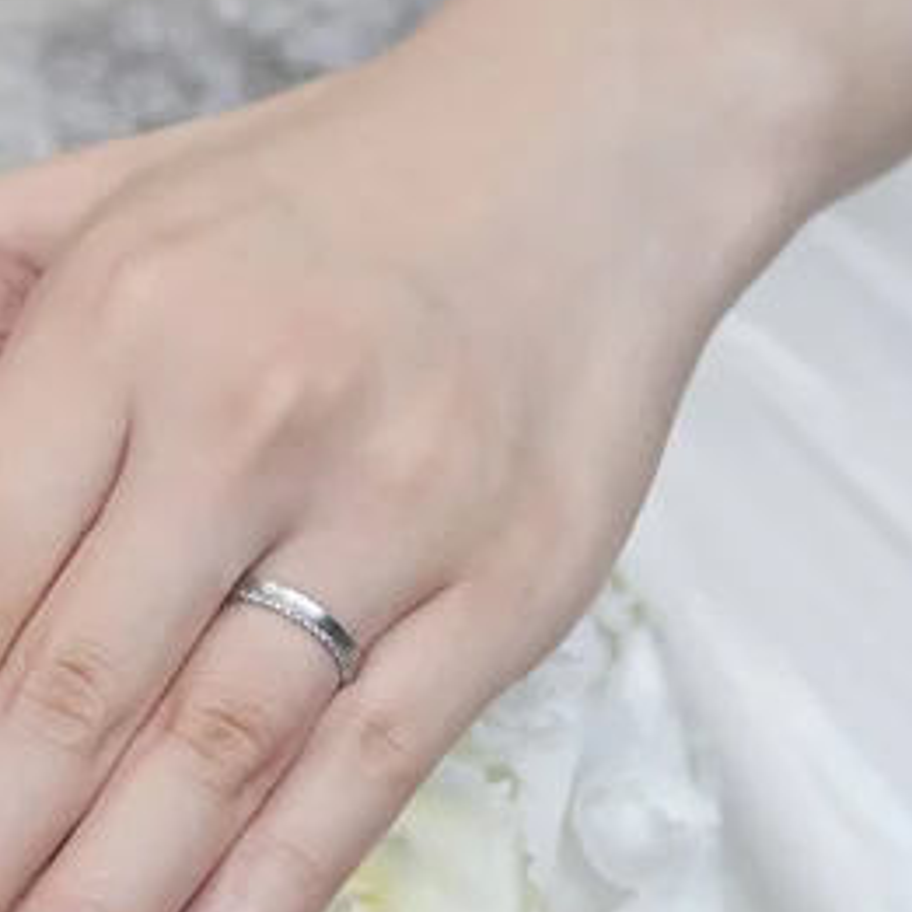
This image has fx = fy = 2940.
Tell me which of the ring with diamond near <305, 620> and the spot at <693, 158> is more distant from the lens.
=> The spot at <693, 158>
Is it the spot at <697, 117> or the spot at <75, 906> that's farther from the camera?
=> The spot at <697, 117>
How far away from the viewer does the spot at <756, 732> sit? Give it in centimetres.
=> 45.3 cm
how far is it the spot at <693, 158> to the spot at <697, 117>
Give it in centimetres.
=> 0.7 cm
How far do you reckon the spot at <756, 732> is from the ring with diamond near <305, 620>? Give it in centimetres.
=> 10.8 cm
